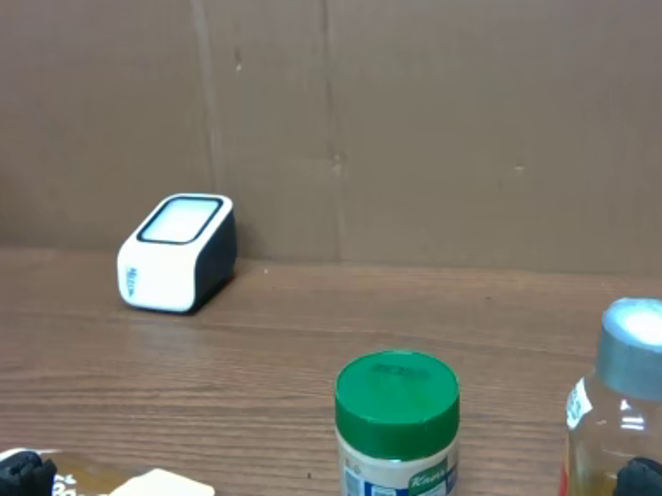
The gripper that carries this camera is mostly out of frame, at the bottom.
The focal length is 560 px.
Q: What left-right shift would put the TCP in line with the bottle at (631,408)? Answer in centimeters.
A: Right by 9.6 cm.
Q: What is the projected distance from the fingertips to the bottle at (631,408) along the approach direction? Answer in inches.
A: 3.3 in.
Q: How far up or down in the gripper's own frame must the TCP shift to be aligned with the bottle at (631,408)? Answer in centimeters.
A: Down by 4.7 cm.
